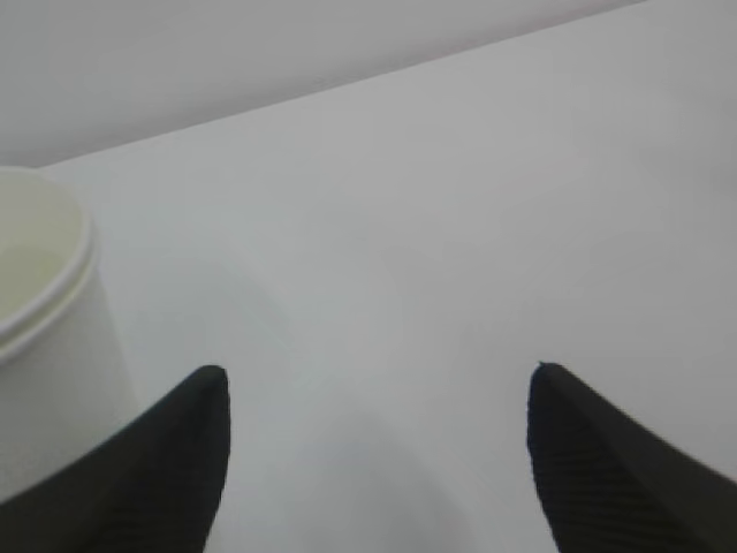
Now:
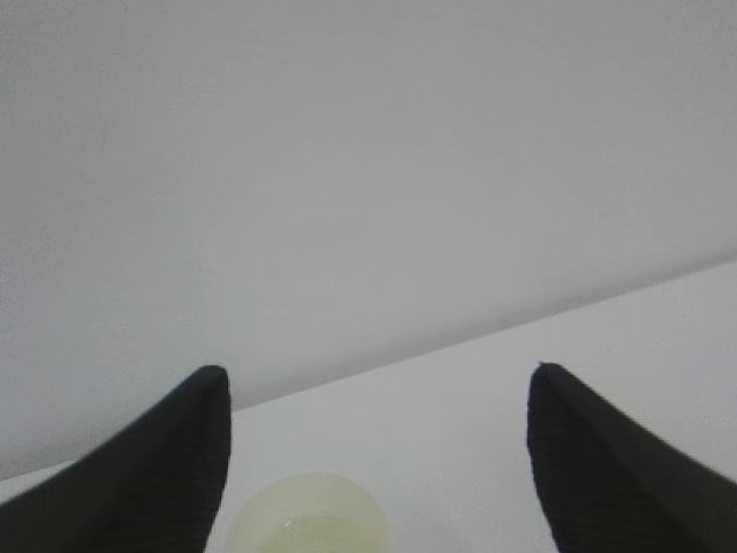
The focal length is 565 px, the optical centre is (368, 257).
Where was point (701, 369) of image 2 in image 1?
[553, 103]
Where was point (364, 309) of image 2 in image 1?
[139, 43]
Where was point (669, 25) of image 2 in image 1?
out of view
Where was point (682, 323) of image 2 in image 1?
[531, 66]
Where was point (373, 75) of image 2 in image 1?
out of view
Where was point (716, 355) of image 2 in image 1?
[568, 91]
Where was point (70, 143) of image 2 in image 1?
out of view
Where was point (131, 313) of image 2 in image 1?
out of view
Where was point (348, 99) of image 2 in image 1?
out of view
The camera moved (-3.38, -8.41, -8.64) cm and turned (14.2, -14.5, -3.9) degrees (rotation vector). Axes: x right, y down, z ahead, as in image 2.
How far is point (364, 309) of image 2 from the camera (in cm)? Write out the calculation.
Match in image 1: (139, 43)
Lens distortion: small
Without the rotation = (139, 43) rotated by (-14.2, 14.5, 3.9) degrees = (310, 192)
Disparity in y = 192 − 309 = -117 px
Pixels from centre = 192 − 257 = -65 px
Depth = (focal length × move down − pixels from centre × move ahead) / disparity = (565 × (-8.41) − (-65) × (-8.64)) / (-117) = (-4751.65 − 561.6) / (-117) = -5313.25 / (-117) = 45.4 cm
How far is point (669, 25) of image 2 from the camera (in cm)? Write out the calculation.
Match in image 1: out of view, so can't triangulate
Estimated depth ≈ 44.9 cm
